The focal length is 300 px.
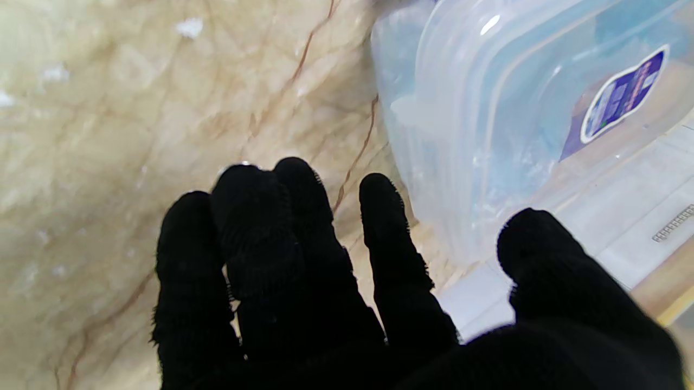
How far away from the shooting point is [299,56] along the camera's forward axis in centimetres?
13.6

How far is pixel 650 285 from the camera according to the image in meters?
0.335

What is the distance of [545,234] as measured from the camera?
0.088 m

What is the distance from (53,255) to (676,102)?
64.5 cm

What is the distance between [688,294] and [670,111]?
247 millimetres

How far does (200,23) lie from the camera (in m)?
0.112

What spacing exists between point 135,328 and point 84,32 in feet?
0.549

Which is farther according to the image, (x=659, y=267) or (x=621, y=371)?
(x=659, y=267)

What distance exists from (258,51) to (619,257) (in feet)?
1.538

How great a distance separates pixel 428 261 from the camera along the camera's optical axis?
313 millimetres

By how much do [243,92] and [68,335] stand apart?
168 millimetres

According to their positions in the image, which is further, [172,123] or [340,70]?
[340,70]

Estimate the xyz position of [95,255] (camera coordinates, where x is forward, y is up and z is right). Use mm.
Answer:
(145, -30, -124)

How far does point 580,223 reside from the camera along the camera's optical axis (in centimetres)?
40.4

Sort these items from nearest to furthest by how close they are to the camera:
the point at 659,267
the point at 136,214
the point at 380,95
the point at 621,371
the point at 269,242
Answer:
the point at 621,371, the point at 269,242, the point at 136,214, the point at 380,95, the point at 659,267

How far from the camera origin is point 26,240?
12.7 centimetres

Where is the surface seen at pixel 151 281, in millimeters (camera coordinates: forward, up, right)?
(168, -50, -112)

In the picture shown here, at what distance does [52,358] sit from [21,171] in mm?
124

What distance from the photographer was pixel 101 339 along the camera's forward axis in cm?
17.5

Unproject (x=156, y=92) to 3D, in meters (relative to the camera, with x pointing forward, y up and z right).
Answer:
(0.119, 0.041, -0.077)

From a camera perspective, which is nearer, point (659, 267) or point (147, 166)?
point (147, 166)

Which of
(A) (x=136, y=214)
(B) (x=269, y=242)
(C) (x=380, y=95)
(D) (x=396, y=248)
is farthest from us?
(C) (x=380, y=95)

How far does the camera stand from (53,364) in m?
0.169
